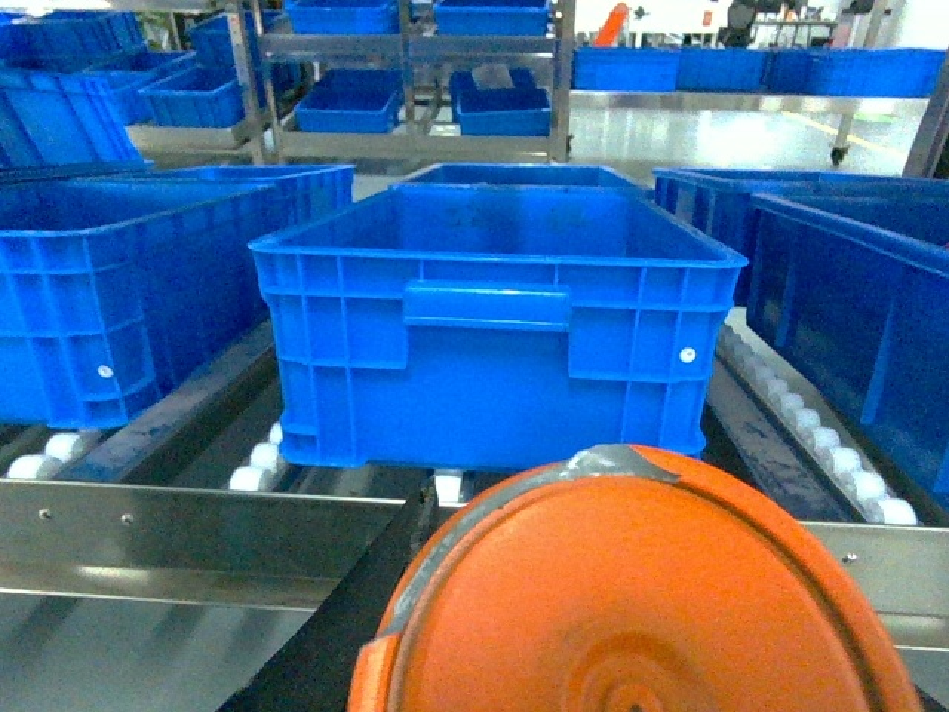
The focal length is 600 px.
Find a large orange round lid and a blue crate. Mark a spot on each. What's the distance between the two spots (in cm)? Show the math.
Large orange round lid: pixel (693, 564), depth ≈ 9.1 cm
Blue crate: pixel (463, 327), depth ≈ 37.1 cm
Gap across the image ≈ 7.2 cm
Depth gap = 37.1 - 9.1 = 28.0 cm
Total distance = √(gap across the image² + depth gap²) = √(7.2² + 28.0²) = 28.9 cm
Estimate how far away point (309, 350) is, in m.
0.401
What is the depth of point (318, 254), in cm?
37.0
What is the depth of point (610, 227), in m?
0.757
